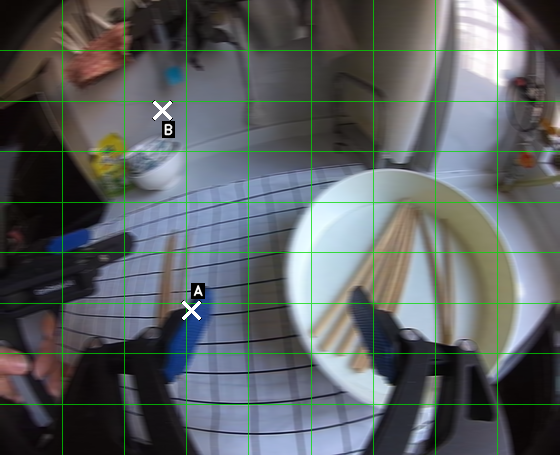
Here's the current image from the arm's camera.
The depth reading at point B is 15.1 inches.
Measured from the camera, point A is 3.5 inches away.
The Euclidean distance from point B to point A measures 19.9 inches.
